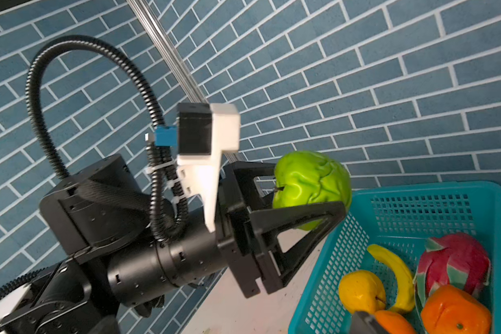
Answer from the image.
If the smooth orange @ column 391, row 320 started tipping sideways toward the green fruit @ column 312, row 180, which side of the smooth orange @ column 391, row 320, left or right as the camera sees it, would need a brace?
left
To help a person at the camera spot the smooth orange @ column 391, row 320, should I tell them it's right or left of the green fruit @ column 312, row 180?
right
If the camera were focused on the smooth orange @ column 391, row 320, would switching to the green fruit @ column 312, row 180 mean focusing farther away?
no
